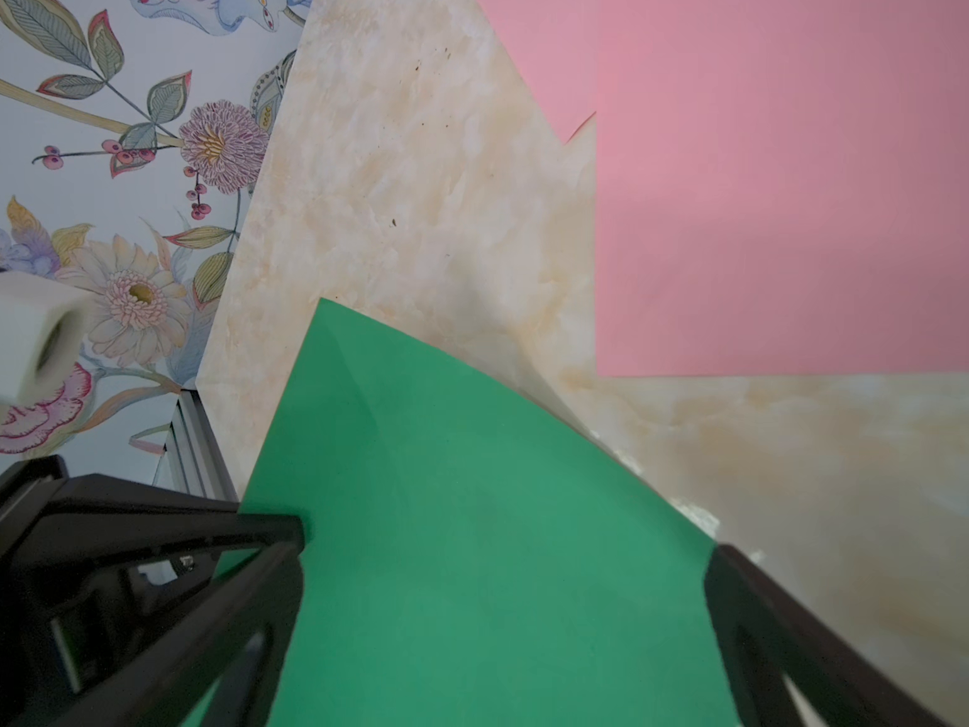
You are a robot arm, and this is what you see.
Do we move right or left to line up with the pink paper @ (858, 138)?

right

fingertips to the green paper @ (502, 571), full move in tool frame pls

0.1 centimeters to the left, 6.0 centimeters down and 4.5 centimeters forward

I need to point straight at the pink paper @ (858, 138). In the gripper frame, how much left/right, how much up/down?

9.6 centimeters to the right and 8.1 centimeters up

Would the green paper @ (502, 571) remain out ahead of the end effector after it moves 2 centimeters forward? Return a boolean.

true

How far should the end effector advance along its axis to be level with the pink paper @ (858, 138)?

approx. 6.3 centimeters

